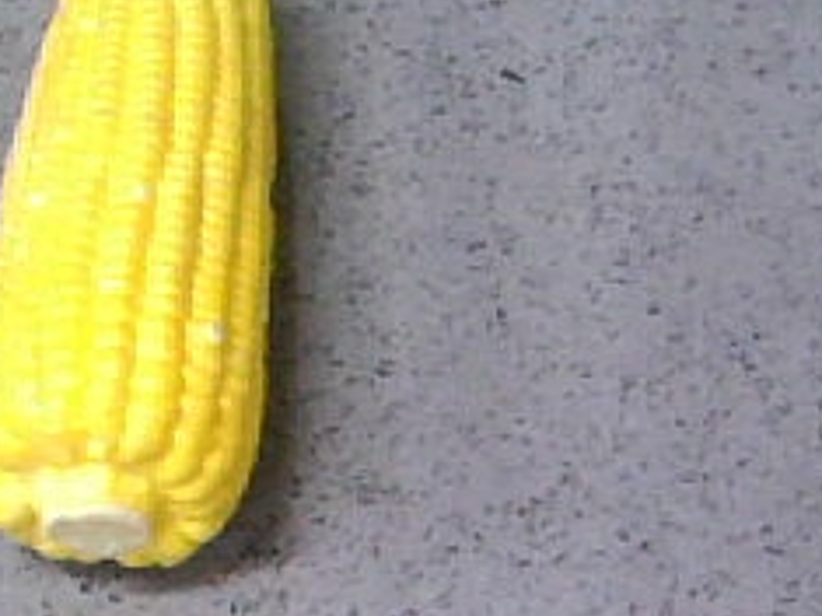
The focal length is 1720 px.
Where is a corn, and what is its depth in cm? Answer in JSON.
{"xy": [117, 327], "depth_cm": 28.3}
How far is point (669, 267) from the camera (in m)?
0.350
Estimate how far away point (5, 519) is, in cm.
28.7
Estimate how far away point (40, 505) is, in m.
0.282
